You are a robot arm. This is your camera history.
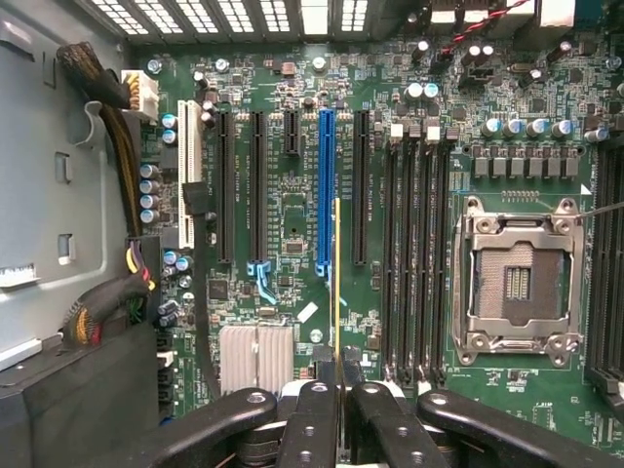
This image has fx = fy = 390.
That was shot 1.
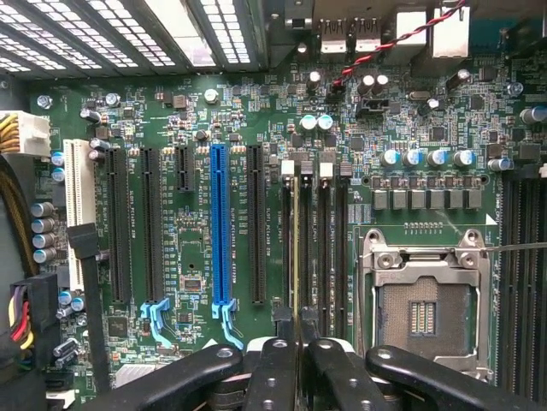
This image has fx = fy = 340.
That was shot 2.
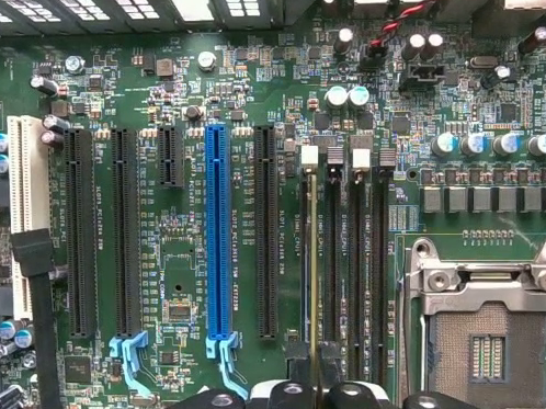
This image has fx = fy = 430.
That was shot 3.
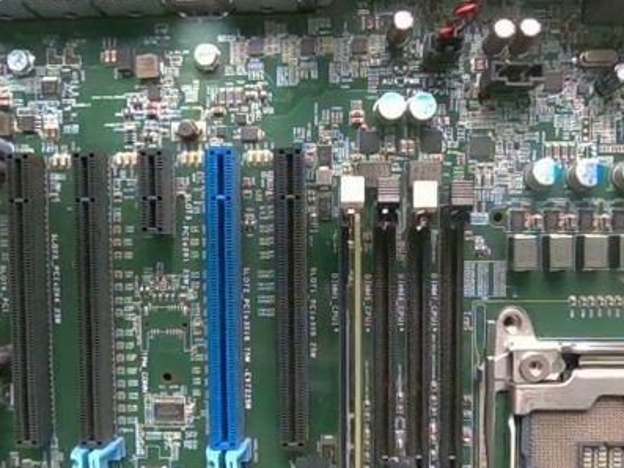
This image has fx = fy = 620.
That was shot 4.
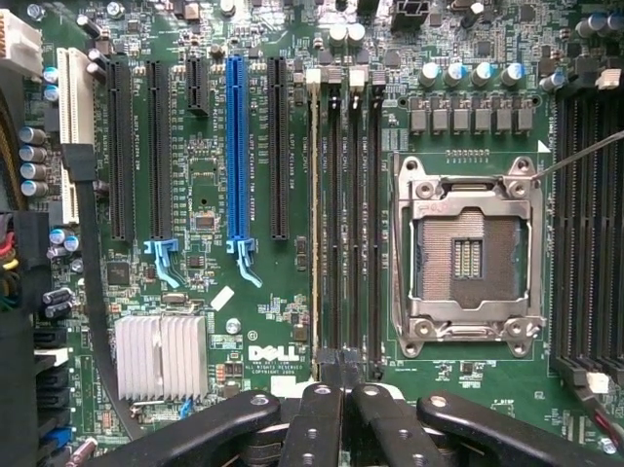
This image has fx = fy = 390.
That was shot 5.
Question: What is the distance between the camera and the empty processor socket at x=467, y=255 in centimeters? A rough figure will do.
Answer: 20 cm.

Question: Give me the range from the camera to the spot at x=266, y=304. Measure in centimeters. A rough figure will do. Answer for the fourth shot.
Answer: 19 cm.

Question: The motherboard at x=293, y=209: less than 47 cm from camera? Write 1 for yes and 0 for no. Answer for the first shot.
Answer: 1

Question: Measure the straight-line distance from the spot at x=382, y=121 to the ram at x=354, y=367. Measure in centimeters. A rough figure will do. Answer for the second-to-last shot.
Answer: 8 cm.

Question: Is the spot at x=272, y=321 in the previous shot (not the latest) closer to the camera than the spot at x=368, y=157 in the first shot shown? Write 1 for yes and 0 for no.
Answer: 1

